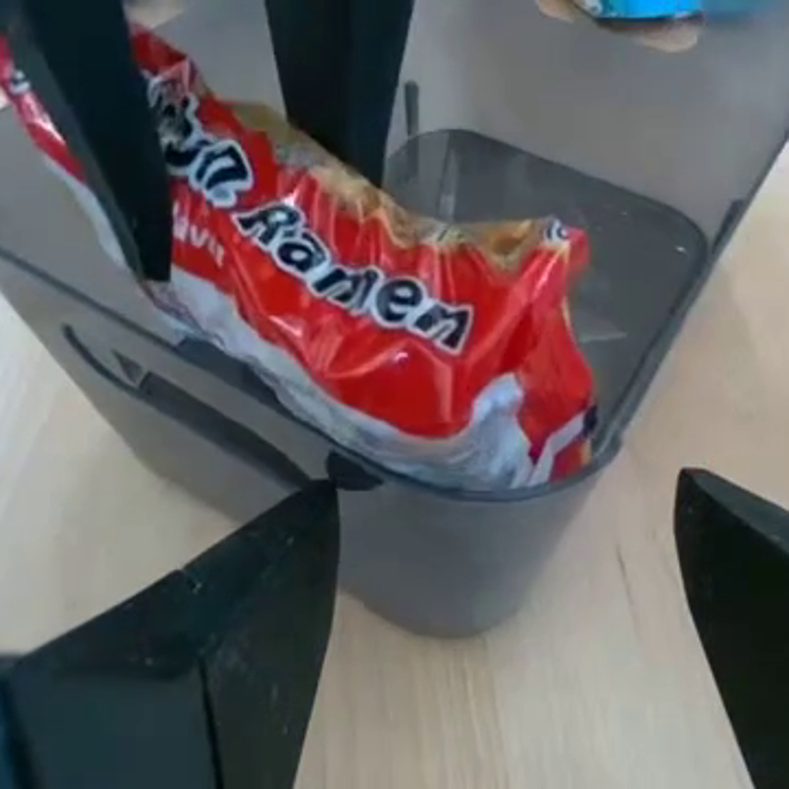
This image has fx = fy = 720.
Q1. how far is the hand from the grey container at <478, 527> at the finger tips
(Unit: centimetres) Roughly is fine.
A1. 1

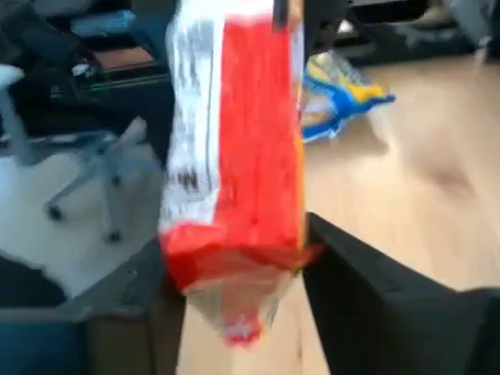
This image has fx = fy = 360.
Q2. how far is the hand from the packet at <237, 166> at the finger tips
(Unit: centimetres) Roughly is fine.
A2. 4

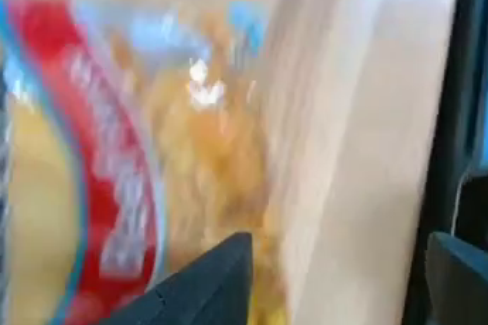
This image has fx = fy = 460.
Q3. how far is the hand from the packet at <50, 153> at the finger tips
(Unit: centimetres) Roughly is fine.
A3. 7

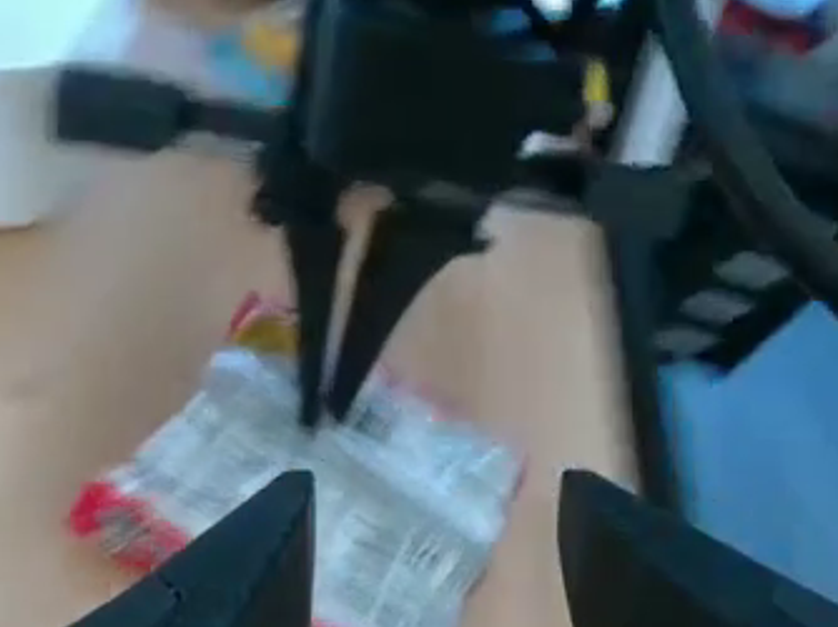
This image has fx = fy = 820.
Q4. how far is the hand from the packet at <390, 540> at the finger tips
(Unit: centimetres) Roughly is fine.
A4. 17

